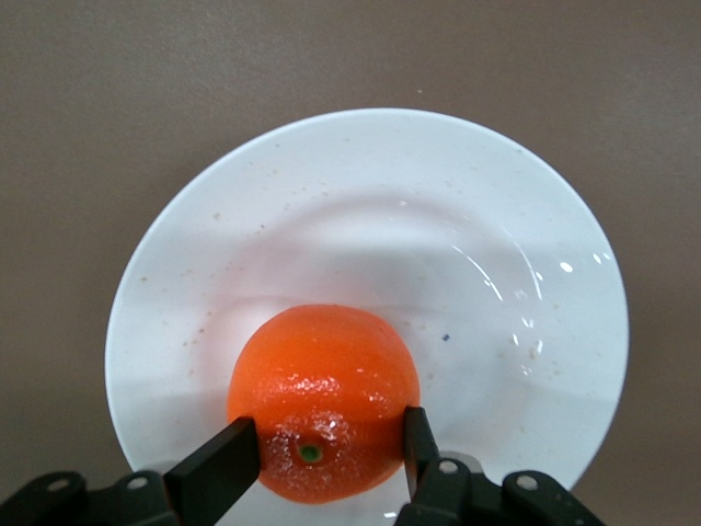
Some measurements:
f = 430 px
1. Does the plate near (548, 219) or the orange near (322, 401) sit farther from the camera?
the plate
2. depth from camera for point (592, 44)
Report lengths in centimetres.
19.3cm
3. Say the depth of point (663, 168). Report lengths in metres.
0.211m
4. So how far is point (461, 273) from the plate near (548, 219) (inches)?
1.7in
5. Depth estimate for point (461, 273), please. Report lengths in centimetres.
19.7cm
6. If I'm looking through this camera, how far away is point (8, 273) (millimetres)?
191mm
